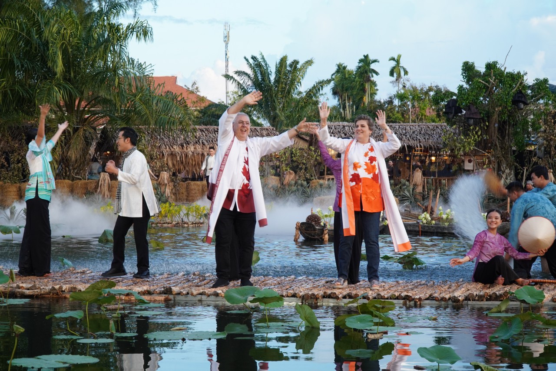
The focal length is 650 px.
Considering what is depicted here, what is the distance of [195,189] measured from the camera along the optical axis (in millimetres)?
23500

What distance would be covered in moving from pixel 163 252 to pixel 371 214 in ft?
16.3

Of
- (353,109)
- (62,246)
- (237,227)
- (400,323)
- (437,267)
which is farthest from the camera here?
(353,109)

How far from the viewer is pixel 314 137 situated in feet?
87.8

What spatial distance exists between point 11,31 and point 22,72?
140cm

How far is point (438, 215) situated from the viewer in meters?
15.1

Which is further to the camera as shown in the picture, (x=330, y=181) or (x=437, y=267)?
(x=330, y=181)

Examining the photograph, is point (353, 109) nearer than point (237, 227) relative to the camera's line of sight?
No

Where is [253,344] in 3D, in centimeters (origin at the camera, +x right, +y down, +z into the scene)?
(-15, 97, 395)

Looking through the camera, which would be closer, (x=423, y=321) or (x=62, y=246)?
(x=423, y=321)

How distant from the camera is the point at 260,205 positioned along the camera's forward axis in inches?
240

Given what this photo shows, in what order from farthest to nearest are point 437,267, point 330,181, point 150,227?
point 330,181
point 150,227
point 437,267

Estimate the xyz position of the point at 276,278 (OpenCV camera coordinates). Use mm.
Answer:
(-20, 952, 6688)

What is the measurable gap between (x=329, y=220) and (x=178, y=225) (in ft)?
15.8

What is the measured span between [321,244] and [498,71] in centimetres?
1167

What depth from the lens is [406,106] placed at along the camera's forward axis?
42531mm

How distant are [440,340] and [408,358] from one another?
558 mm

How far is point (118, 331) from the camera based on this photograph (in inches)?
169

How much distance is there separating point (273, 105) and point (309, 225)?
68.6 ft

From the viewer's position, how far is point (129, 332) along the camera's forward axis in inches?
169

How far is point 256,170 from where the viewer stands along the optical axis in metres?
6.23

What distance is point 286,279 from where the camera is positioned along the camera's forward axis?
21.6ft

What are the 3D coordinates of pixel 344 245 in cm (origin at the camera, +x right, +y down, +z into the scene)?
(64, 58, 621)
